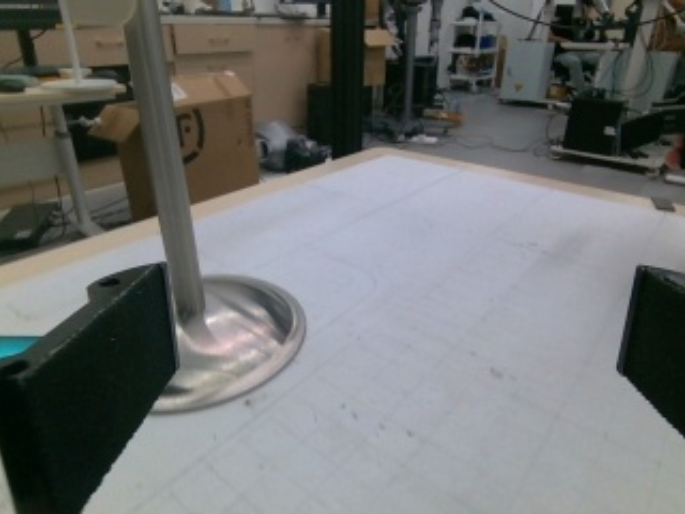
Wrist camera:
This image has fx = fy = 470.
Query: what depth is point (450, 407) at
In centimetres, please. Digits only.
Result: 25.4
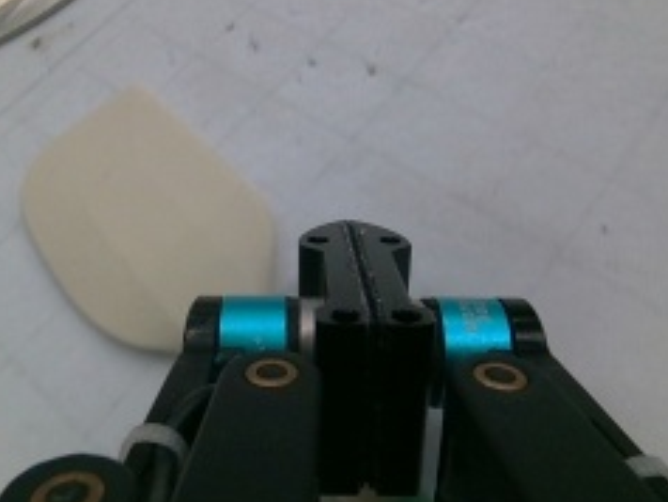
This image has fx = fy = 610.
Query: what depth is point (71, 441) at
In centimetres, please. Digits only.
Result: 10.5
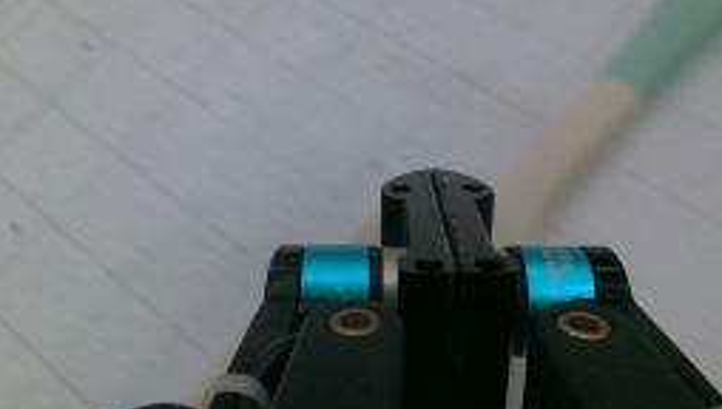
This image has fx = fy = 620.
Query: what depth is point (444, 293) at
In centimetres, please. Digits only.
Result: 7.6
